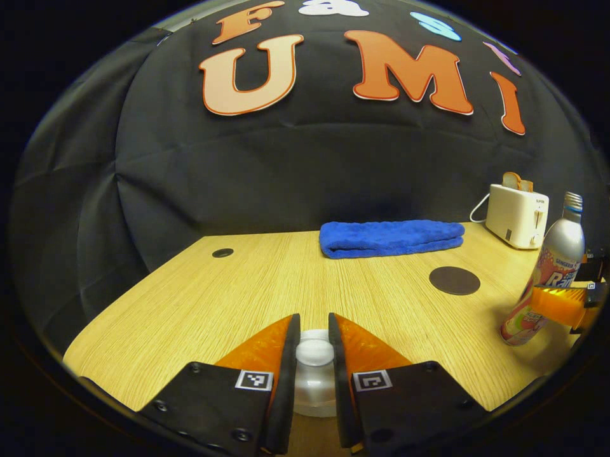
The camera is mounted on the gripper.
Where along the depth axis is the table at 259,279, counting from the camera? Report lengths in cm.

36.7 cm.

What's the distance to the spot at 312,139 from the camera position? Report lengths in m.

0.484 m.

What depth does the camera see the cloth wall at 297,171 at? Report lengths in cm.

53.3 cm.

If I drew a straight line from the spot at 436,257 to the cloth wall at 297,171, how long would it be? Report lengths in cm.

42.3 cm.

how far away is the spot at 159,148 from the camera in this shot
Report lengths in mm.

474 mm.

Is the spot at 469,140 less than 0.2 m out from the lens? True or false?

False.

